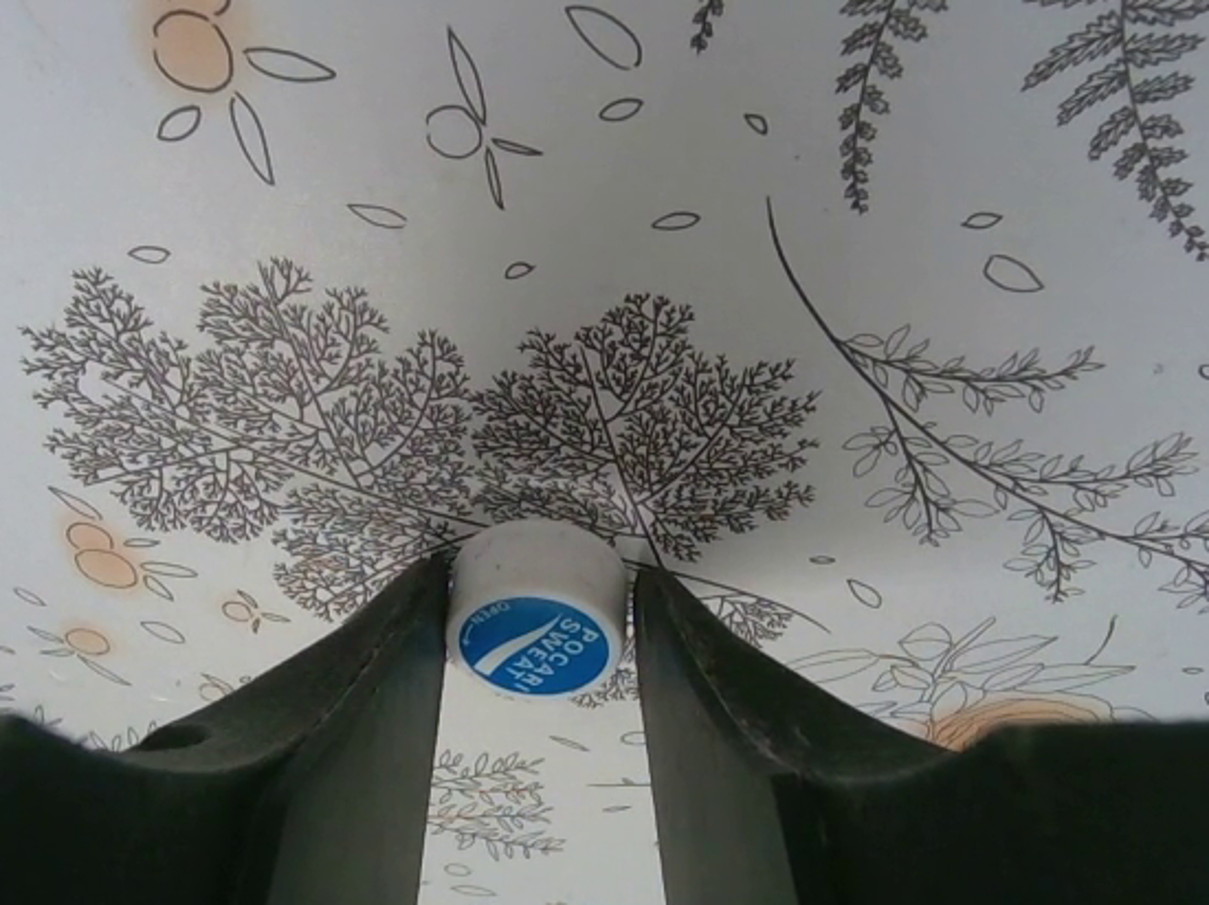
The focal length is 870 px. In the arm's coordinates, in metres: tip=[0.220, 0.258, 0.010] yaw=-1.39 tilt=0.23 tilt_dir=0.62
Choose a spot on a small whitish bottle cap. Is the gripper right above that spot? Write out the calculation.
Small whitish bottle cap: pixel (537, 609)
Spot straight below the gripper: (539, 579)
Gap right in the picture: about 0.001 m
Gap up in the picture: about 0.007 m, after correcting for the viewing angle (in raw pixels, the point is below the landing spot)
Picture right, in the arm's axes = (cos(yaw), sin(yaw)) = (cos(-1.39), sin(-1.39)) = (0.180, -0.984)
Picture up, in the arm's axes = (-sin(yaw), cos(yaw)) = (0.984, 0.180)
Move = gap right * picture right + gap up * picture up = 0.001 * (0.180, -0.984) + 0.007 * (0.984, 0.180) = (0.007, 0.000) m
Goal = tip + move = (0.220, 0.258) + (0.007, 0.000) = (0.227, 0.258) m
Distance to move = sqrt(0.007^2 + 0.000^2) = 0.007 m
Lined up (within 0.02 m)? 0.007 < 0.02, so yes
